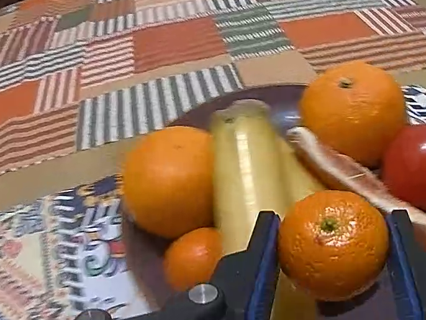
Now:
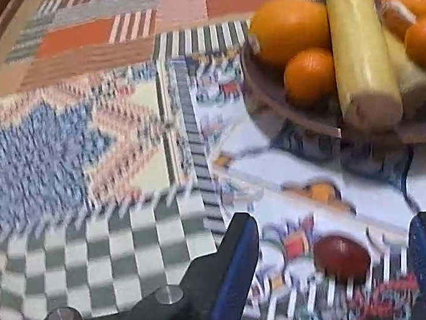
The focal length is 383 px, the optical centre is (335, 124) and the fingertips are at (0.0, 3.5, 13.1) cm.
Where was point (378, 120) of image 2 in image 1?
out of view
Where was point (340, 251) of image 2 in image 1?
out of view
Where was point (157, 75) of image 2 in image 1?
[43, 225]
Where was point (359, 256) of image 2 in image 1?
out of view
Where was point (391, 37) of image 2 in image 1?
[305, 180]
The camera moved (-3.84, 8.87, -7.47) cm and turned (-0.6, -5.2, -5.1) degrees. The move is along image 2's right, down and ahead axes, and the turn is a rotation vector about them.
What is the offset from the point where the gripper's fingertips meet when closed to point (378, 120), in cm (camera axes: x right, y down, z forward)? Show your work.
In image 1: out of view, so can't triangulate
Depth by eye ≈ 20.9 cm
Right of the camera = (x − centre x) × depth / focal length = (378 − 335) × 20.9 / 383 = 2.3 cm
Down from the camera = (y − centre y) × depth / focal length = (120 − 124) × 20.9 / 383 = -0.2 cm
From the fingertips = (right, down, depth) − fingertips = (2.3, -0.2, 20.9) − (0.0, 3.5, 13.1) = (2.3, -3.7, 7.8) cm
If I closed now, would that point be between the fingertips? no
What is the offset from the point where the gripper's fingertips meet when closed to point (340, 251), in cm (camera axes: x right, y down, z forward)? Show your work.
In image 1: out of view, so can't triangulate
Depth by eye ≈ 17.3 cm
Right of the camera ≈ 0.2 cm
Down from the camera ≈ 6.0 cm
From the fingertips = (right, down, depth) − fingertips = (0.2, 6.0, 17.3) − (0.0, 3.5, 13.1) = (0.2, 2.5, 4.2) cm
If I closed now, would that point be between the fingertips? no
